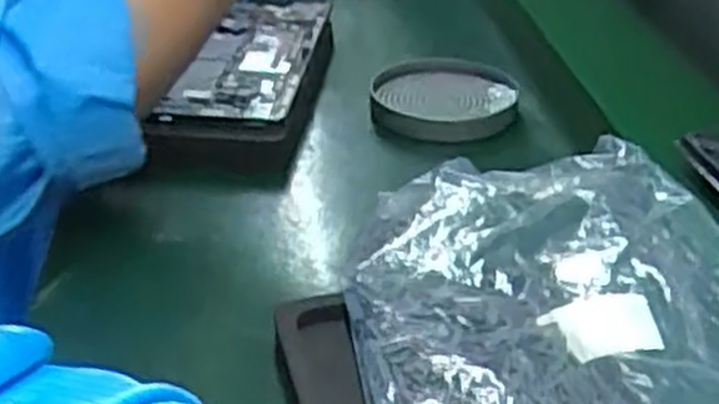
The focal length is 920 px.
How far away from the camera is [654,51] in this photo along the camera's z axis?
116.7 cm

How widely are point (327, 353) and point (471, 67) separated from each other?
0.372 metres

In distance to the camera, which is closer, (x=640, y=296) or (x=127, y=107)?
(x=640, y=296)

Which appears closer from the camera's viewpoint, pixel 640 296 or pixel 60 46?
pixel 640 296

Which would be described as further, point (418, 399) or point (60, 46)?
point (60, 46)

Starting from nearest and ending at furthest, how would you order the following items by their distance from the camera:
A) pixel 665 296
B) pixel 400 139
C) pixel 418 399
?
pixel 418 399
pixel 665 296
pixel 400 139

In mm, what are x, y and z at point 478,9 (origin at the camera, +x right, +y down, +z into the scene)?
(120, -192, 922)

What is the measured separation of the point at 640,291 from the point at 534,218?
10.2cm

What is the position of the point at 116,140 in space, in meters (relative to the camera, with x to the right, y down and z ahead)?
(-0.136, -0.034, 0.528)

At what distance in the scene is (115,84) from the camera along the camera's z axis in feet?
1.701

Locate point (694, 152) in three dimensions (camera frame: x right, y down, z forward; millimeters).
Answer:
(232, -34, 626)

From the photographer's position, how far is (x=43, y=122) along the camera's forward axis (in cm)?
52.5

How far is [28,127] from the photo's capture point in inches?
20.63

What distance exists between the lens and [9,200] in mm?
507

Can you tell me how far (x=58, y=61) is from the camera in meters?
0.520

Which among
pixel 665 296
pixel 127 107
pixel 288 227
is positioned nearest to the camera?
pixel 665 296

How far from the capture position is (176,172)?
632 millimetres

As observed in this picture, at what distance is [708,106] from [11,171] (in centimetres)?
89.9

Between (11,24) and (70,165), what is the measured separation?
84 millimetres

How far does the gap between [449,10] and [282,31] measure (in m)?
0.215

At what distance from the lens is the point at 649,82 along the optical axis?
46.67 inches

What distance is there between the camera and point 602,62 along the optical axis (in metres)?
1.182

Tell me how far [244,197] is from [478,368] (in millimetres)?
262
